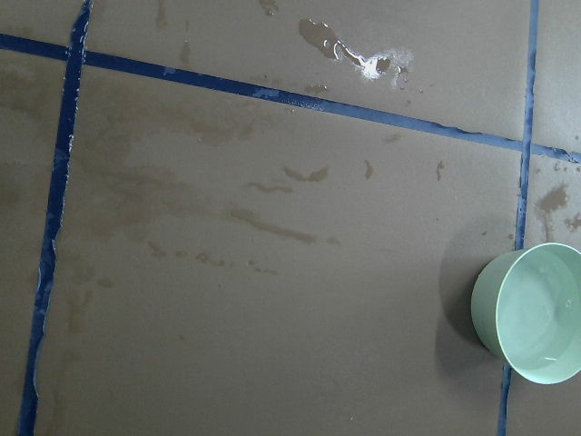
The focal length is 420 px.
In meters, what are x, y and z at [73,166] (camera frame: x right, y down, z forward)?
(-0.150, -0.037, 0.293)

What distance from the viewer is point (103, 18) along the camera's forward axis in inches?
11.78

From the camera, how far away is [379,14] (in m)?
0.362

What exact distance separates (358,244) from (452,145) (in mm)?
129

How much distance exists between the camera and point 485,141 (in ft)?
1.288

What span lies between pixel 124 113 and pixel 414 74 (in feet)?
0.799

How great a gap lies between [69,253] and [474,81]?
0.370m

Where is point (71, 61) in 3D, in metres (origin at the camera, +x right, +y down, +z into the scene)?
(-0.153, -0.111, 0.293)

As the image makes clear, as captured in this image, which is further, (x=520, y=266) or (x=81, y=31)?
(x=520, y=266)

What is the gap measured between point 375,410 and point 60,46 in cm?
36.9

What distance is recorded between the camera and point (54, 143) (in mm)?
289

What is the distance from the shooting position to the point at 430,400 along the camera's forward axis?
372 mm

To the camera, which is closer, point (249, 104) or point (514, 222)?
point (249, 104)

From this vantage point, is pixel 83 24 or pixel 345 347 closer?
pixel 83 24

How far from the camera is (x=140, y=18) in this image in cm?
30.6

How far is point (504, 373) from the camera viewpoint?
1.297ft

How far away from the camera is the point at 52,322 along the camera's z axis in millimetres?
288

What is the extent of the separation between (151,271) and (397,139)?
22.9cm

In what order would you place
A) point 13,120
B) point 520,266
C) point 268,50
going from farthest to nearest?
point 520,266 → point 268,50 → point 13,120

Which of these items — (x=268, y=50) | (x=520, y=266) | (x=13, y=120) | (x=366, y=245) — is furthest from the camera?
(x=520, y=266)

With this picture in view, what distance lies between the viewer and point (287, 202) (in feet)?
1.105

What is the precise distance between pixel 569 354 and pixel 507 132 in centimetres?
21.1

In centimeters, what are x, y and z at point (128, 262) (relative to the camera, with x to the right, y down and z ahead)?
(-11.6, 3.0, 30.2)
